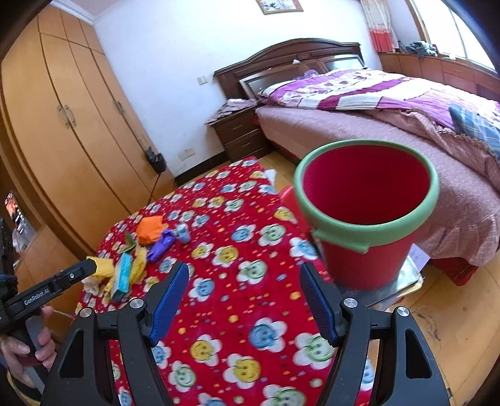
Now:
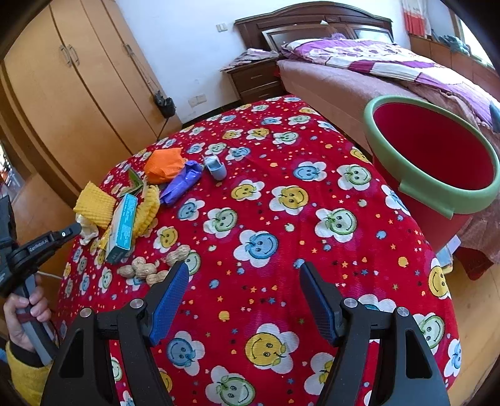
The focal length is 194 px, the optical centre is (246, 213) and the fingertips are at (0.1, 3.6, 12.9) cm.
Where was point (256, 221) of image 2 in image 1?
[204, 272]
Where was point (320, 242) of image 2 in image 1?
[239, 284]
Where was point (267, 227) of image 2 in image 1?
[209, 276]
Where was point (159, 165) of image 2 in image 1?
[146, 230]
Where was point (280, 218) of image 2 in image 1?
[218, 269]
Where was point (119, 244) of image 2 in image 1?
[120, 288]
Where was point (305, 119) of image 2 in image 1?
[252, 185]
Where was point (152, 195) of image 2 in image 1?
[141, 254]
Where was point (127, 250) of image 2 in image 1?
[126, 292]
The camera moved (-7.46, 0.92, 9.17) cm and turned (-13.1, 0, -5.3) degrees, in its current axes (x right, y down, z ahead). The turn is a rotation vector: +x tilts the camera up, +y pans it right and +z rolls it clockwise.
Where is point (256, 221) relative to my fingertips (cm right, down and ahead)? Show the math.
Same point in image 1: (204, 272)
Lens distortion: too large to triangulate
Estimated depth ≈ 18.4 cm
Right of the camera = (x - centre x) * depth / focal length = (256 - 246) * 18.4 / 194 = 0.9 cm
Down from the camera = (y - centre y) * depth / focal length = (221 - 213) * 18.4 / 194 = 0.8 cm
From the fingertips = (right, down, depth) - fingertips = (0.9, 0.8, 18.4) - (0.1, 3.6, 12.9) = (0.8, -2.8, 5.5) cm
Would the fingertips close on that exact spot? no
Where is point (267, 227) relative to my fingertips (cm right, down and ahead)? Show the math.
Same point in image 1: (209, 276)
Lens distortion: small
Corrected for the turn = (209, 276) rotated by (13.1, 0, 5.3) degrees = (207, 226)
Parallax in x = 207 - 267 = -60 px
Pixels from centre = 207 - 246 = -39 px
Depth = (focal length * move right - pixels from centre * move ahead) / parallax = (194 * (-7.46) - (-39) * 9.17) / (-60) = (-1447.24 - (-357.63)) / (-60) = -1089.61 / (-60) = 18.2 cm
Right of the camera = (x - centre x) * depth / focal length = (267 - 246) * 18.2 / 194 = 2.0 cm
Down from the camera = (y - centre y) * depth / focal length = (227 - 213) * 18.2 / 194 = 1.3 cm
From the fingertips = (right, down, depth) - fingertips = (2.0, 1.3, 18.2) - (0.1, 3.6, 12.9) = (1.9, -2.3, 5.3) cm
Would the fingertips close on that exact spot? no
